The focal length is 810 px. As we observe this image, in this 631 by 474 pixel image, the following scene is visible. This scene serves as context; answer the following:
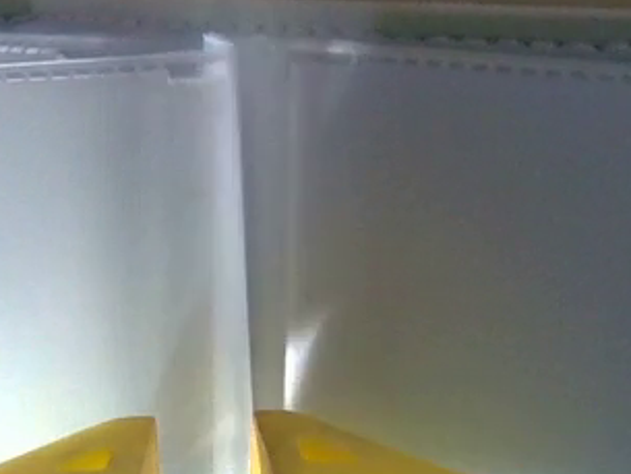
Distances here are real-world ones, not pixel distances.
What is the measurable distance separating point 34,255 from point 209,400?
0.028 meters

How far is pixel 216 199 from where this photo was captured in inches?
3.55

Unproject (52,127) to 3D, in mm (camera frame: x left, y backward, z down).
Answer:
(31, -91, -13)

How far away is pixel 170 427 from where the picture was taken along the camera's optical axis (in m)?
0.103

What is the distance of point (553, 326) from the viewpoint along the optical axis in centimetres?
8.5

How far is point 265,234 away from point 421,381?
0.075ft

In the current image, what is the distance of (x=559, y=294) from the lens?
0.083 m

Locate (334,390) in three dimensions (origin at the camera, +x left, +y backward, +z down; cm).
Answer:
(-0.2, -9.5, 1.7)

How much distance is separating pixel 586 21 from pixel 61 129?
0.057 m

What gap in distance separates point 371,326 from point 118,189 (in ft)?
0.106

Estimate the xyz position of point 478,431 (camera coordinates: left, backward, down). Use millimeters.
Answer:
(-17, -92, 20)

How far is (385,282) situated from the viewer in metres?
0.088

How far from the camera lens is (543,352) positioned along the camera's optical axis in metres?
0.086

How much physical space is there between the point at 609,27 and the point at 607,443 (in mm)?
41

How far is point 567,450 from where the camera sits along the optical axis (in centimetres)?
8.9

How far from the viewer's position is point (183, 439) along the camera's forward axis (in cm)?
10.3

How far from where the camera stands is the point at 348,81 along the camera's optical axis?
0.083 m

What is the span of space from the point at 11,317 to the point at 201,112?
0.130 feet
